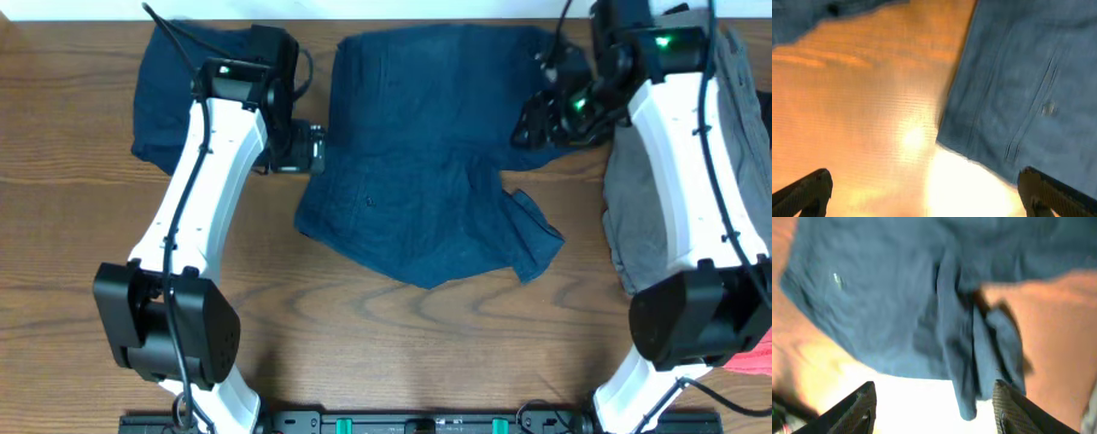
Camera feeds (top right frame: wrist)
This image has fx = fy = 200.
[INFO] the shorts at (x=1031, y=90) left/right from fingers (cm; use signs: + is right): +12.5
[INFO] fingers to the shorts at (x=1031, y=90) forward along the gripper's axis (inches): 5.7
